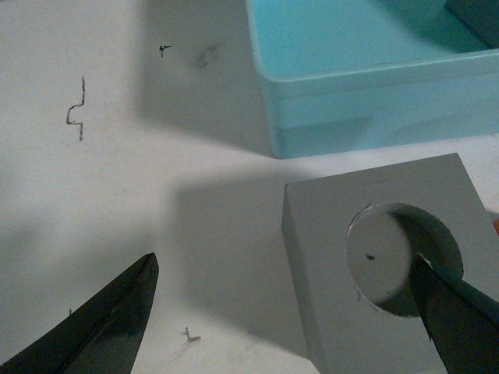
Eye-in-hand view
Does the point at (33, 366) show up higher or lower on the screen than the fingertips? Lower.
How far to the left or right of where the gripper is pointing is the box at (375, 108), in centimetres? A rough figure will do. 7 cm right.
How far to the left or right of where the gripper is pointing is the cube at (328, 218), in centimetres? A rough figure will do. 3 cm right.
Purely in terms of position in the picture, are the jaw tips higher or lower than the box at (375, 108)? Lower.
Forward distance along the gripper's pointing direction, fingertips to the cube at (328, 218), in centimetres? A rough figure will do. 4 cm.
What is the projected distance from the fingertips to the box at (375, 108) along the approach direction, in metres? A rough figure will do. 0.11 m.
